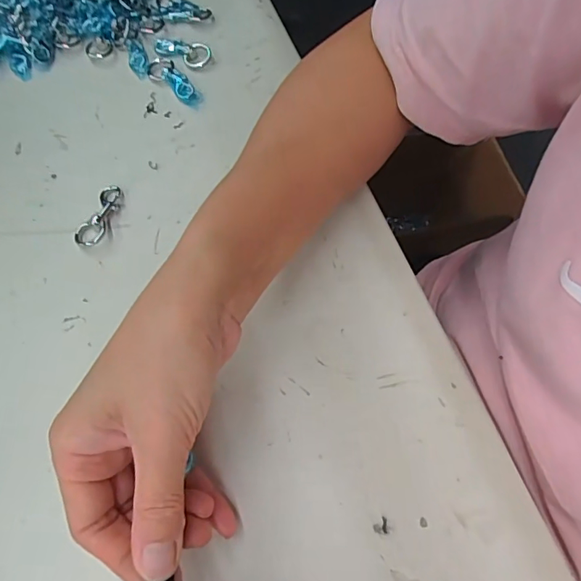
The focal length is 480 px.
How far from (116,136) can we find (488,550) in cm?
35.9

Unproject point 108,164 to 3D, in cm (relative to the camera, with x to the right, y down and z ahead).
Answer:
(-13.3, -9.2, 35.5)

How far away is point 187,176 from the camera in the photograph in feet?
1.14

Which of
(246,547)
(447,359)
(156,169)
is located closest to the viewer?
(246,547)

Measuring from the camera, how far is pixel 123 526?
216 millimetres

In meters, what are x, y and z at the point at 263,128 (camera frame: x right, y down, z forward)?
(-0.016, -0.093, 0.279)

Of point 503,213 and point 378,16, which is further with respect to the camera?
point 503,213

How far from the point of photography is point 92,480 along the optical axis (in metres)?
0.21

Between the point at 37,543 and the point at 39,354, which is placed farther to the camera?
the point at 39,354

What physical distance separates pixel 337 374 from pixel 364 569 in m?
0.10

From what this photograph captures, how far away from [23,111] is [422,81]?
1.004 ft

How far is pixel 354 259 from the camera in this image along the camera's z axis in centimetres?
31.5

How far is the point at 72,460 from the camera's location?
20.2cm

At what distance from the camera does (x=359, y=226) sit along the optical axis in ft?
1.06

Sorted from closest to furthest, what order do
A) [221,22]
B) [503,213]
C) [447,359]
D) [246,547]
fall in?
[246,547], [447,359], [221,22], [503,213]

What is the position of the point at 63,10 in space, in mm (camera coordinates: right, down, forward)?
(-194, -239, 414)

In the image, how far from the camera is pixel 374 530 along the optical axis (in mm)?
245

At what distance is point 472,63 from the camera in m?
0.25

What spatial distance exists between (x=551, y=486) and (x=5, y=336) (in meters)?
0.34

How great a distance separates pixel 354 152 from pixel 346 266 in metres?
0.07

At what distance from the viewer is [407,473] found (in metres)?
0.26

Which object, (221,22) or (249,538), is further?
(221,22)

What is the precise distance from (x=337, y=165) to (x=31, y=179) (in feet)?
0.74
